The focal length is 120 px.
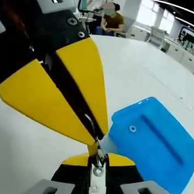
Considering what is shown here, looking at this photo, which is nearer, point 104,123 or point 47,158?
point 104,123

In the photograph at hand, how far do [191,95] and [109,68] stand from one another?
0.402 metres

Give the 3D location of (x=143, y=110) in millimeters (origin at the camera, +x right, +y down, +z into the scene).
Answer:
(103, 30, 244)

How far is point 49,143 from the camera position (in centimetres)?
17.4

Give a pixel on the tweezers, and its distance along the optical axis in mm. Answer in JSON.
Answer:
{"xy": [91, 123], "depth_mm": 54}

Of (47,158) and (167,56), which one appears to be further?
(167,56)

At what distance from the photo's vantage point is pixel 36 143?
0.167 metres

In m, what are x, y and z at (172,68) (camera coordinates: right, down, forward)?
(0.459, -0.171, 0.593)

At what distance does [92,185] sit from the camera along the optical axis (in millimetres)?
137

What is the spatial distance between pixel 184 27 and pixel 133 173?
264.54 inches

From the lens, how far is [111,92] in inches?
11.97

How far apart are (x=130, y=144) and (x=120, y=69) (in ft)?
0.981

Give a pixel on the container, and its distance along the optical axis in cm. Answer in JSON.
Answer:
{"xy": [157, 143], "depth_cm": 20.6}

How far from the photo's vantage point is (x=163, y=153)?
0.625ft

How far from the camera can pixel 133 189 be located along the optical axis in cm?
4.7

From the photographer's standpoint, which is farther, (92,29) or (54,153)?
(92,29)

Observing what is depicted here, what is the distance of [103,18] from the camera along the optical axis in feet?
6.072

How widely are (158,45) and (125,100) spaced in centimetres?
270.2

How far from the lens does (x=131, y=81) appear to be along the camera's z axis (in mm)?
364
